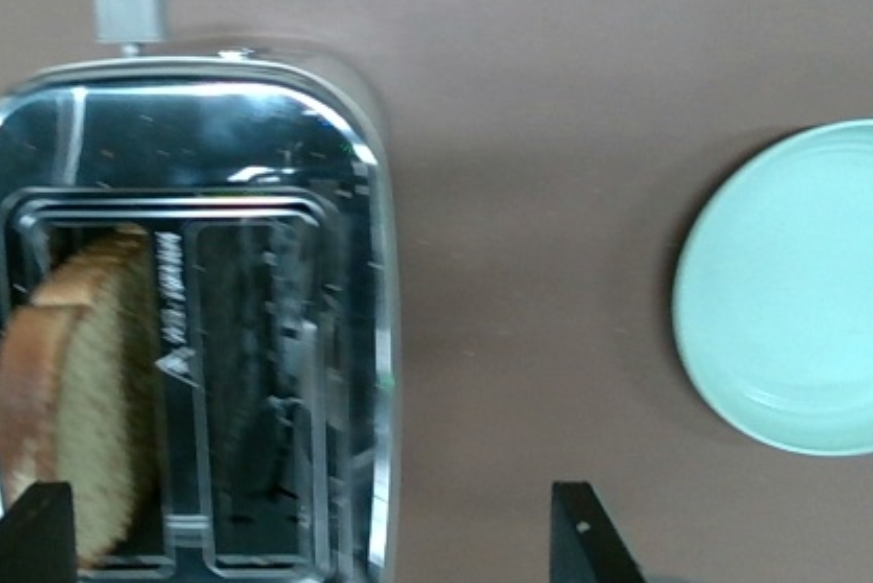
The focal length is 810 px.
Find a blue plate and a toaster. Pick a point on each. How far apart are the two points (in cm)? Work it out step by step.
Blue plate: at (853, 272), depth ≈ 46.8 cm
Toaster: at (241, 153), depth ≈ 27.7 cm
Gap across the image ≈ 33.2 cm
Depth gap = 46.8 - 27.7 = 19.1 cm
Distance = sqrt(gap across the image^2 + depth gap^2) = sqrt(33.2^2 + 19.1^2) = 38.3 cm
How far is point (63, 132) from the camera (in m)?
0.28
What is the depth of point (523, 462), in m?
0.50
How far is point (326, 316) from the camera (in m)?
0.29
